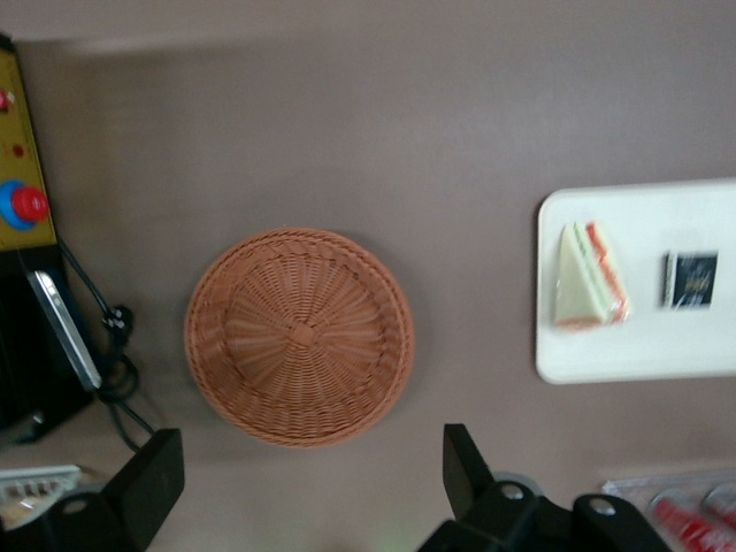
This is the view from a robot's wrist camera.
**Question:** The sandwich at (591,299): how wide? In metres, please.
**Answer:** The sandwich at (591,299): about 0.080 m.

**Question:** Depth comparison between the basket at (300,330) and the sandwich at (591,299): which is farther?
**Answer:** The basket is the farther one.

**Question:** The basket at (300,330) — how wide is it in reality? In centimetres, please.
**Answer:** Somewhere near 29.1 cm.

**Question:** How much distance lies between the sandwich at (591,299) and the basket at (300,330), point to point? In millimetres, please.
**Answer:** Straight line: 371 mm.

